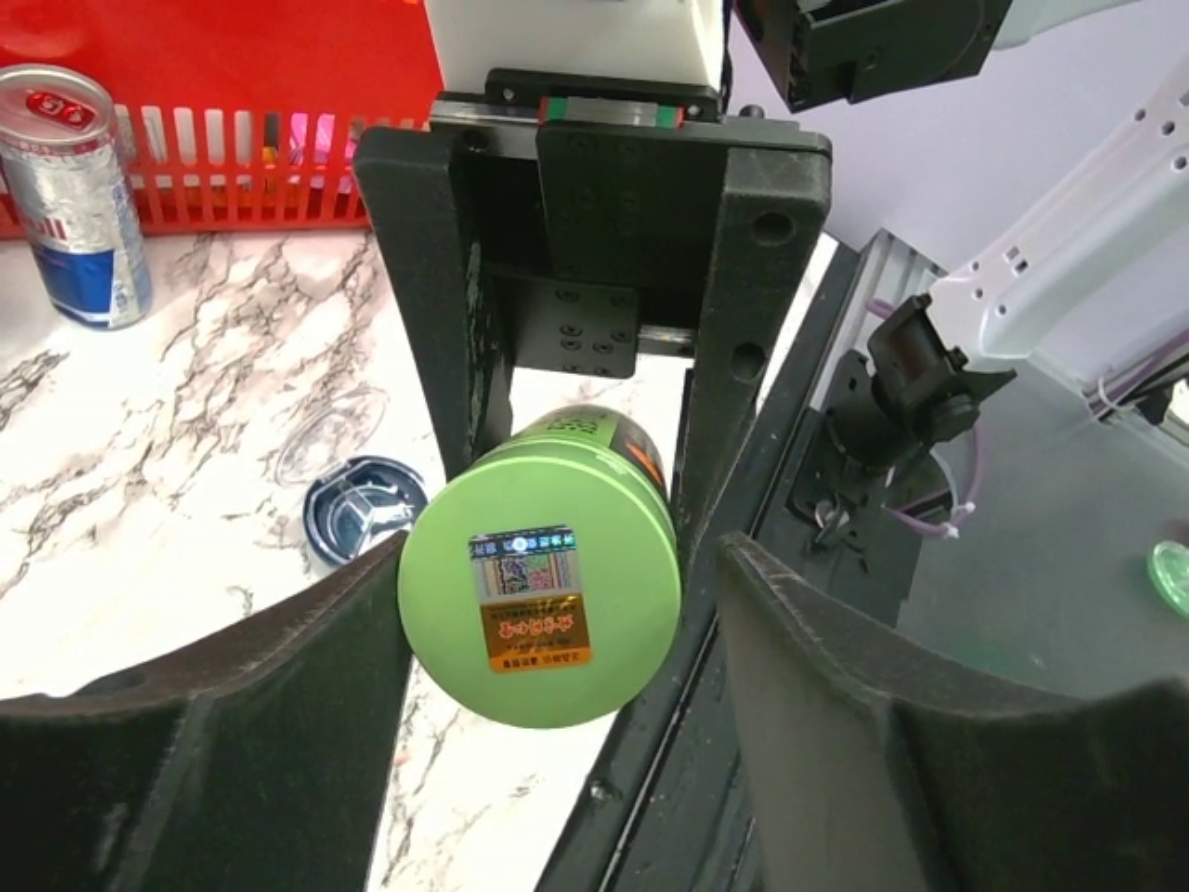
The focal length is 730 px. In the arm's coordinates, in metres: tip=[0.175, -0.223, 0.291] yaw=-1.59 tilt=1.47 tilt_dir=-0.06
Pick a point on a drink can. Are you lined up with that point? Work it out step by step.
Drink can: at (75, 196)
Going straight down, the gripper lands at: (568, 546)
Error right in the image ≈ -0.200 m
Error up in the image ≈ 0.225 m
Image right, in the arm's axes = (cos(yaw), sin(yaw)) = (cos(-1.59), sin(-1.59)) = (-0.019, -1.000)
Image up, in the arm's axes = (-sin(yaw), cos(yaw)) = (1.000, -0.019)
Move = error right × image right + error up × image up = -0.200 × (-0.019, -1.000) + 0.225 × (1.000, -0.019) = (0.229, 0.196) m
New position = tip + move = (0.175, -0.223) + (0.229, 0.196) = (0.404, -0.027) m
Length of the move = √(0.229² + 0.196²) = 0.301 m
Lined up (within 0.02 m)? 0.301 ≥ 0.02, so no
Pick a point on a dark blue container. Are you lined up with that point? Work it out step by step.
Dark blue container: at (365, 511)
Going straight down, the gripper lands at: (568, 546)
Error right in the image ≈ -0.041 m
Error up in the image ≈ 0.138 m
Image right, in the arm's axes = (cos(yaw), sin(yaw)) = (cos(-1.59), sin(-1.59)) = (-0.019, -1.000)
Image up, in the arm's axes = (-sin(yaw), cos(yaw)) = (1.000, -0.019)
Move = error right × image right + error up × image up = -0.041 × (-0.019, -1.000) + 0.138 × (1.000, -0.019) = (0.139, 0.038) m
New position = tip + move = (0.175, -0.223) + (0.139, 0.038) = (0.314, -0.185) m
Length of the move = √(0.139² + 0.038²) = 0.144 m
Lined up (within 0.02 m)? 0.144 ≥ 0.02, so no
